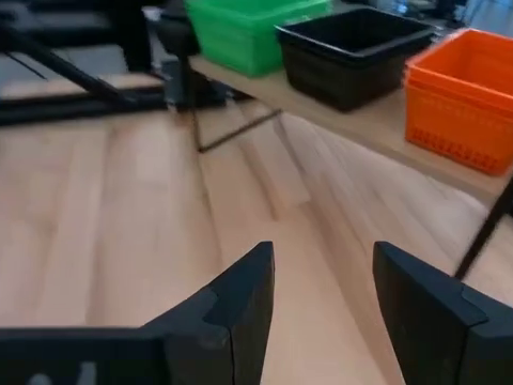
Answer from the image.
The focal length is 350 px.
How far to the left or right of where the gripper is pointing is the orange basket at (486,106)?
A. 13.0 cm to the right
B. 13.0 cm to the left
A
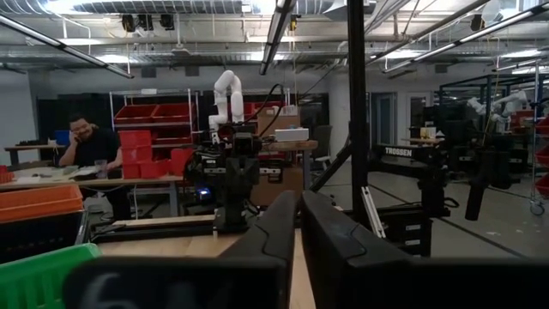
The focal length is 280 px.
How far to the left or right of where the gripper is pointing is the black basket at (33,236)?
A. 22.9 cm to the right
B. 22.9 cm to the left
B
